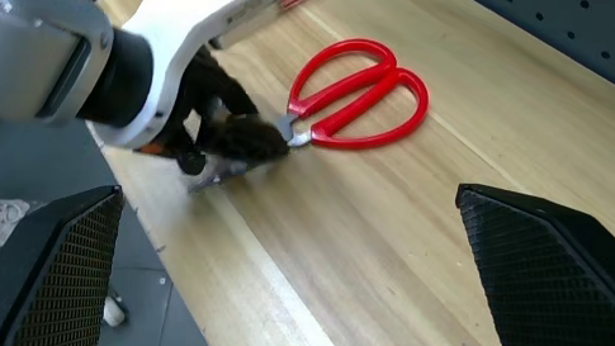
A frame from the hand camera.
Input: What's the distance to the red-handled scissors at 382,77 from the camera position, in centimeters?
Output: 34.0
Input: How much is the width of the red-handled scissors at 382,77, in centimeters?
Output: 9.0
